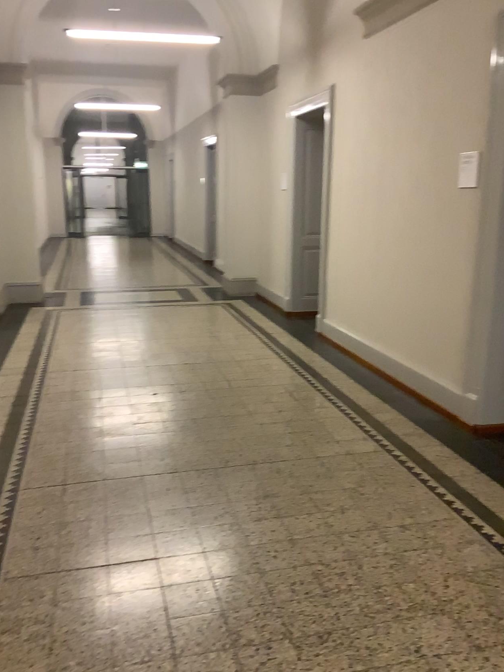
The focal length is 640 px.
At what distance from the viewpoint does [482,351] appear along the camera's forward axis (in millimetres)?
3943

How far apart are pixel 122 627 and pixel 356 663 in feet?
2.68

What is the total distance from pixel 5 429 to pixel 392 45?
159 inches

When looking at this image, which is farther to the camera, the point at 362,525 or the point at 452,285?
the point at 452,285

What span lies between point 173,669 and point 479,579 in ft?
4.15

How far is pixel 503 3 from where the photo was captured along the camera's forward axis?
12.1 feet

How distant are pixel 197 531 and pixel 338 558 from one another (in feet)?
2.12

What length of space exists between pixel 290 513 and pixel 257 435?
101 centimetres

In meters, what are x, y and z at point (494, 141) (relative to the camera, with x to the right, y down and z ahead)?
(1.44, -1.15, 3.76)

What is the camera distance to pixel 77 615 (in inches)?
90.9

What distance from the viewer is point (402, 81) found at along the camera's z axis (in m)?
4.86

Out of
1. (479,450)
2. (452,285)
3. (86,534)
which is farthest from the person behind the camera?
(452,285)

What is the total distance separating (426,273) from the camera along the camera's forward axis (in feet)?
15.3

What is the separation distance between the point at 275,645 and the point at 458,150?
10.8ft

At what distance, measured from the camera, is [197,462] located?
363cm

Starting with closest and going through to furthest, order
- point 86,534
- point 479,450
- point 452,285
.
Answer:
point 86,534, point 479,450, point 452,285

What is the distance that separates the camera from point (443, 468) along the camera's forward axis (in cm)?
355

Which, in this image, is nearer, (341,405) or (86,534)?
(86,534)

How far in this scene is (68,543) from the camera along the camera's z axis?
2.78 m

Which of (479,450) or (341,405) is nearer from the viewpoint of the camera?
(479,450)

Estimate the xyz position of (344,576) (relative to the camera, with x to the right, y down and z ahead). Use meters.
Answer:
(0.37, 0.97, 2.57)

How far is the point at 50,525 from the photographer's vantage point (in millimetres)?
2929

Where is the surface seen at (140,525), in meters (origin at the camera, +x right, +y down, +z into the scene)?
(-0.51, 0.87, 2.94)
